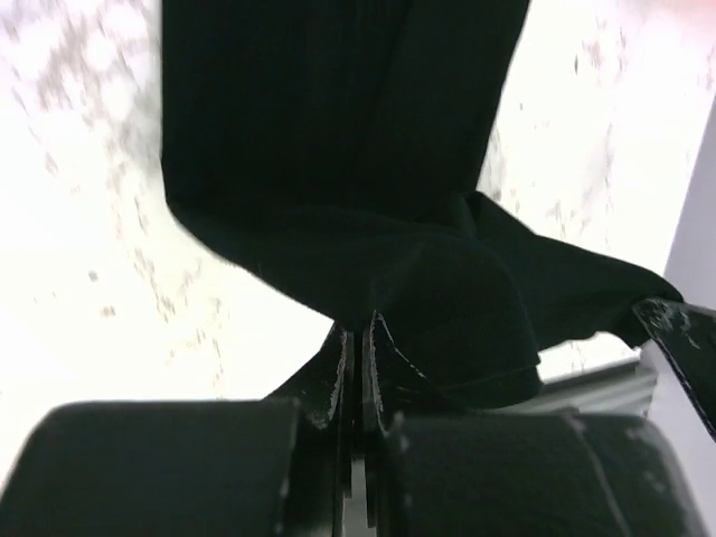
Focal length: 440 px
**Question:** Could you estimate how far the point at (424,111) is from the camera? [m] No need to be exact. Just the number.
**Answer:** 0.34

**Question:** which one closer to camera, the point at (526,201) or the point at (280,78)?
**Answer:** point at (280,78)

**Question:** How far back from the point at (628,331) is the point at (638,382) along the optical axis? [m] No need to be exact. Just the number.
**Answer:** 0.41

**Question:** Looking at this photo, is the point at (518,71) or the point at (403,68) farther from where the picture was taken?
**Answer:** point at (518,71)

